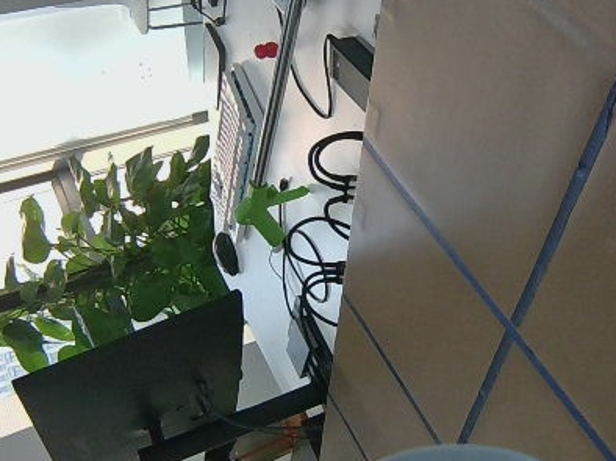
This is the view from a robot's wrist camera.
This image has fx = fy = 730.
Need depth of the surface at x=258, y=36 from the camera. 1.078 m
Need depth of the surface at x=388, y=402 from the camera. 0.840 m
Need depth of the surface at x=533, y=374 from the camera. 0.539 m
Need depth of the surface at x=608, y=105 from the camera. 0.386 m
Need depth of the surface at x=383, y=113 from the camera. 0.632 m
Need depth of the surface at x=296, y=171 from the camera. 1.098 m
